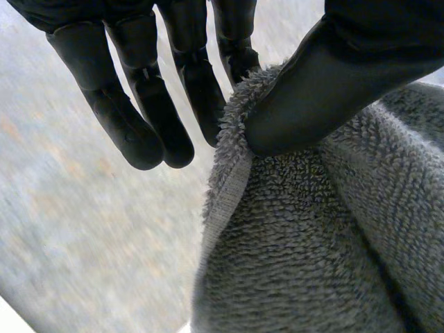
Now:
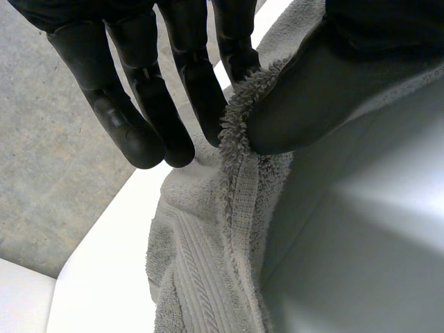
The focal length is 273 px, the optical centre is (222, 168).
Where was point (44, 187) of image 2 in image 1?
[129, 300]
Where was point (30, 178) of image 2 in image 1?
[121, 289]
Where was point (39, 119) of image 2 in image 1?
[145, 236]
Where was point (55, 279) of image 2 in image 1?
out of view
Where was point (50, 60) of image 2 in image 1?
[170, 187]
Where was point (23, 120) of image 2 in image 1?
[133, 235]
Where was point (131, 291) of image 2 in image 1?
out of view
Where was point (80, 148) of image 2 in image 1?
[171, 269]
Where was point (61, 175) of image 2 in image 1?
[147, 291]
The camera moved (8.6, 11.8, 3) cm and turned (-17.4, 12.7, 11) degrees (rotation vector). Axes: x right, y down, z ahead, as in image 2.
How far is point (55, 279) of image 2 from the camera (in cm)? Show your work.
Match in image 1: out of view, so can't triangulate
Depth: about 62.5 cm
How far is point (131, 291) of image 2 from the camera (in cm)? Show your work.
Match in image 1: out of view, so can't triangulate
Depth: about 32.0 cm
